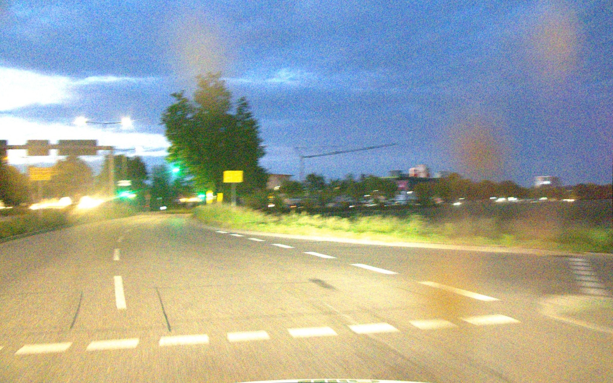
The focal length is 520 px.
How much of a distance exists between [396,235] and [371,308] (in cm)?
954

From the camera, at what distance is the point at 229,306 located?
286 inches

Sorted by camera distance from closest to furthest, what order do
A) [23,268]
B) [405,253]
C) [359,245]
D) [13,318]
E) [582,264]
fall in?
[13,318], [582,264], [23,268], [405,253], [359,245]

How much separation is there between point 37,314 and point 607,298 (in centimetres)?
744

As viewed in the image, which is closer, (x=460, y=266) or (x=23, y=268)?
(x=460, y=266)

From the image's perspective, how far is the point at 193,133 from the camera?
133 feet

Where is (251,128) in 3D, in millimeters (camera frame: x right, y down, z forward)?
(-4787, -4548, 40880)

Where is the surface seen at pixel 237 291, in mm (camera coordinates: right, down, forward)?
(-1199, 1588, 8318)

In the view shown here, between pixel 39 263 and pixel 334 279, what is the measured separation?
7.54 m

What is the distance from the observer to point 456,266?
1084cm

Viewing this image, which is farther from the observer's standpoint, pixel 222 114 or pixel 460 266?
pixel 222 114

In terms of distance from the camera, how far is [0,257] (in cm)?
1399

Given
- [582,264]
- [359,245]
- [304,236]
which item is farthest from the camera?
[304,236]

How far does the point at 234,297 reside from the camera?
785 centimetres

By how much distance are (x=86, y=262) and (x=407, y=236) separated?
909 centimetres

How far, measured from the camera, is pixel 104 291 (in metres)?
8.62

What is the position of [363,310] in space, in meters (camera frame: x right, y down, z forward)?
(0.68, 1.53, 6.77)

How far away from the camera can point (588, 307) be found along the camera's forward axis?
629 centimetres

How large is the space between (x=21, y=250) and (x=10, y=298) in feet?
27.9

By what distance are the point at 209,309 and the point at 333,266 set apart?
4380 mm

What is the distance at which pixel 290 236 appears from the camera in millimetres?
19820

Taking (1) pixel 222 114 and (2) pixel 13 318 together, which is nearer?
(2) pixel 13 318

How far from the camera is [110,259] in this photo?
42.9 feet
